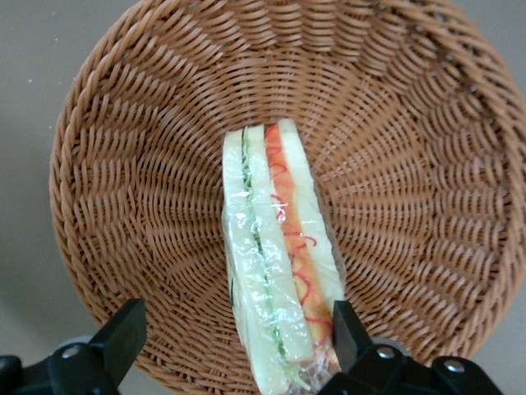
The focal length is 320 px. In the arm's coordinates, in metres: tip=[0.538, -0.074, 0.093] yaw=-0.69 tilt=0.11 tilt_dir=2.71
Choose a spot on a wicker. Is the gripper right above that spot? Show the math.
Wicker: pixel (148, 164)
Spot straight below the gripper: (241, 303)
Offset right in the picture ~ -0.083 m
Offset up in the picture ~ 0.065 m
Picture right, in the arm's axes = (cos(yaw), sin(yaw)) = (cos(-0.69), sin(-0.69)) = (0.771, -0.637)
Picture up, in the arm's axes = (-sin(yaw), cos(yaw)) = (0.637, 0.771)
Move = offset right * picture right + offset up * picture up = -0.083 * (0.771, -0.637) + 0.065 * (0.637, 0.771) = (-0.023, 0.103) m
Goal = tip + move = (0.538, -0.074) + (-0.023, 0.103) = (0.515, 0.029) m
Distance to move = sqrt((-0.023)**2 + 0.103**2) = 0.106 m
Lined up (within 0.02 m)? 0.106 >= 0.02, so no
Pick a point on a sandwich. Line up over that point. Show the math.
Sandwich: pixel (275, 263)
Spot straight below the gripper: (241, 303)
Offset right in the picture ~ 0.017 m
Offset up in the picture ~ 0.023 m
Picture right, in the arm's axes = (cos(yaw), sin(yaw)) = (cos(-0.69), sin(-0.69)) = (0.771, -0.637)
Picture up, in the arm's axes = (-sin(yaw), cos(yaw)) = (0.637, 0.771)
Move = offset right * picture right + offset up * picture up = 0.017 * (0.771, -0.637) + 0.023 * (0.637, 0.771) = (0.028, 0.007) m
Goal = tip + move = (0.538, -0.074) + (0.028, 0.007) = (0.566, -0.067) m
Distance to move = sqrt(0.028**2 + 0.007**2) = 0.029 m
Lined up before moving (within 0.02 m)? 0.029 >= 0.02, so no
